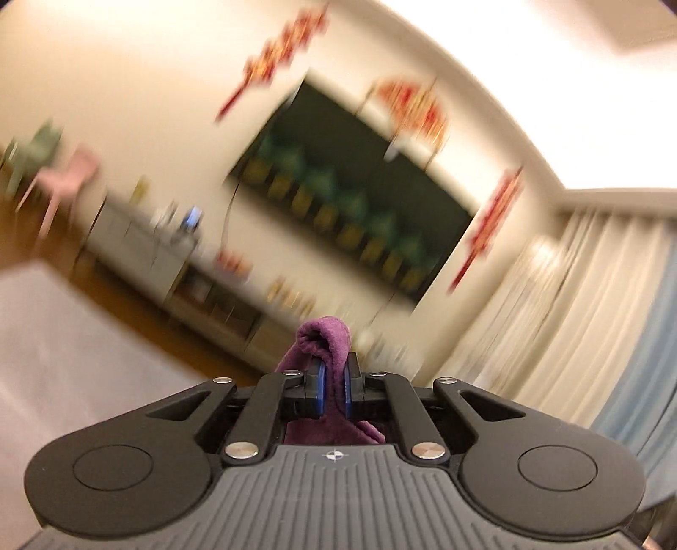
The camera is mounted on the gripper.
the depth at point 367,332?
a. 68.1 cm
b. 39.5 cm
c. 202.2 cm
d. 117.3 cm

c. 202.2 cm

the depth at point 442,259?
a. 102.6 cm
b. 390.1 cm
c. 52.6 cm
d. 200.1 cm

d. 200.1 cm

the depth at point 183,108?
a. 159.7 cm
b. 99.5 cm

a. 159.7 cm

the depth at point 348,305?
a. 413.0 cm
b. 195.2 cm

b. 195.2 cm

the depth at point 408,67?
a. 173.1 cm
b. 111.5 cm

a. 173.1 cm

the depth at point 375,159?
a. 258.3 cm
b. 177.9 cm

b. 177.9 cm

